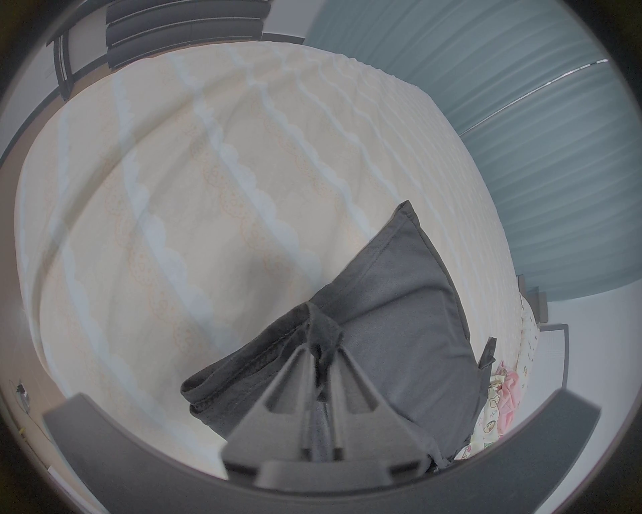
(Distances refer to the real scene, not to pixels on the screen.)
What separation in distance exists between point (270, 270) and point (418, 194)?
244 millimetres

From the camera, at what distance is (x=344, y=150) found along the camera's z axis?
0.185m

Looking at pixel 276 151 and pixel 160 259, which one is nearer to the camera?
pixel 160 259

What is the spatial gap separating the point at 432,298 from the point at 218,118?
305 millimetres

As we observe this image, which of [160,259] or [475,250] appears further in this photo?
[475,250]

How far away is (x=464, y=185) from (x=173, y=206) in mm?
648

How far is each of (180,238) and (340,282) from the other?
0.402 ft

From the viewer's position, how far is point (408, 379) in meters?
0.154

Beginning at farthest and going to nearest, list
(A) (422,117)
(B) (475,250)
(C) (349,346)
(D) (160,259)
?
(A) (422,117) → (B) (475,250) → (C) (349,346) → (D) (160,259)

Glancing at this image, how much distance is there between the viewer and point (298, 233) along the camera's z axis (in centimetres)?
13.6

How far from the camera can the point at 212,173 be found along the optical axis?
0.372 feet

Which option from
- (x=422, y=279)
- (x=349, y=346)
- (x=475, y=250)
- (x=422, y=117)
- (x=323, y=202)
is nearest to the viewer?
(x=349, y=346)

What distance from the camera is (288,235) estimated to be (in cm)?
13.2

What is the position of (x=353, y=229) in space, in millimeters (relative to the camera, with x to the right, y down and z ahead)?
(32, -26, 163)

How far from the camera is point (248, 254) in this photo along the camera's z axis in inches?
4.57

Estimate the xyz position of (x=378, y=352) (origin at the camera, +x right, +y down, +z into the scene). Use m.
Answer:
(0.052, 0.086, 0.140)

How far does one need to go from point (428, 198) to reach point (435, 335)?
0.210m

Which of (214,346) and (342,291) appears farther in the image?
(342,291)

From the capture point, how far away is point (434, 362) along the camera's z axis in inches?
7.10

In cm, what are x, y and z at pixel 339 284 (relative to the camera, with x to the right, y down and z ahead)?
(1.6, 2.3, 13.8)

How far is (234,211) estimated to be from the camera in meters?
0.117

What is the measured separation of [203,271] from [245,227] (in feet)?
0.138

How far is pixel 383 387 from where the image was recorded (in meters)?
0.137
